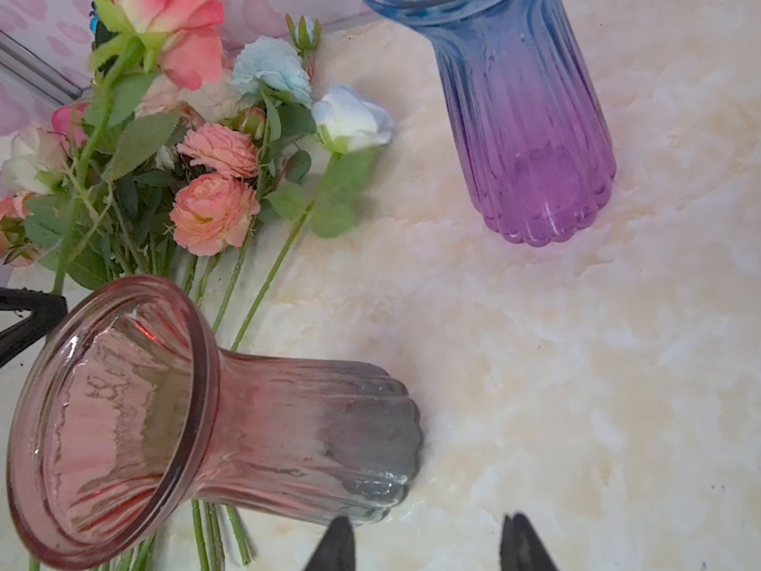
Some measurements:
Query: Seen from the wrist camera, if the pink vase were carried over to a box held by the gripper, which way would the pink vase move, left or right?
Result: right
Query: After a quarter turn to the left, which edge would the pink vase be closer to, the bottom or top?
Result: bottom
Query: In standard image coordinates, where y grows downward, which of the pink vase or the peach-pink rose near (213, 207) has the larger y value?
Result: the pink vase
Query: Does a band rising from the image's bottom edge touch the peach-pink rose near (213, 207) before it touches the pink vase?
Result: no
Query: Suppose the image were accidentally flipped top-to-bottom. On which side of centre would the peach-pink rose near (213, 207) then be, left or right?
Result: left
